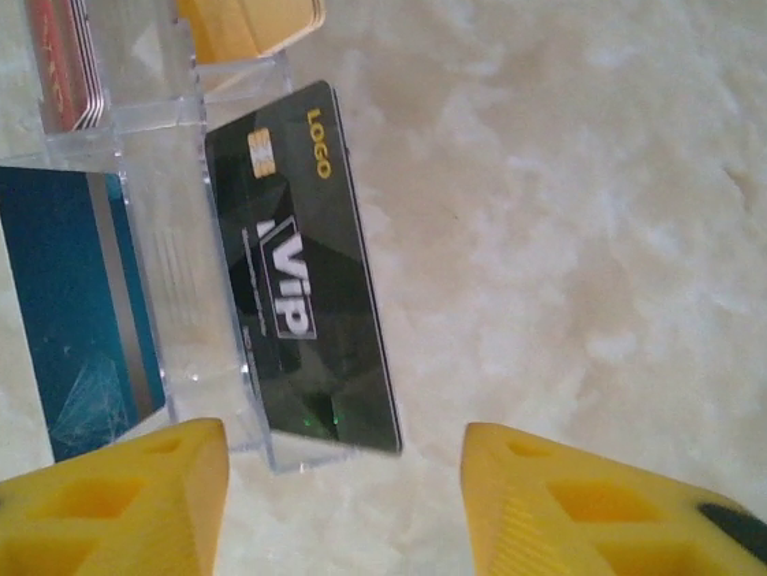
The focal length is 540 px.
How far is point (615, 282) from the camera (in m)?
0.255
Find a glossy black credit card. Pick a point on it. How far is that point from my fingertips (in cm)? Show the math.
Where the fingertips would meet: pixel (344, 448), depth: about 9.4 cm
Glossy black credit card: pixel (276, 162), depth: about 13.2 cm
Ahead = object depth - fingertip depth = 13.2 - 9.4 = 3.8 cm
Right of the fingertips: about -1.6 cm
Down from the fingertips: about -5.6 cm
Distance = sqrt(ahead^2 + right^2 + down^2) = sqrt(3.8^2 + (-1.6)^2 + (-5.6)^2) = 7.0 cm
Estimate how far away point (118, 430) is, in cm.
16.7
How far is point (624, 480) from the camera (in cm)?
7.0
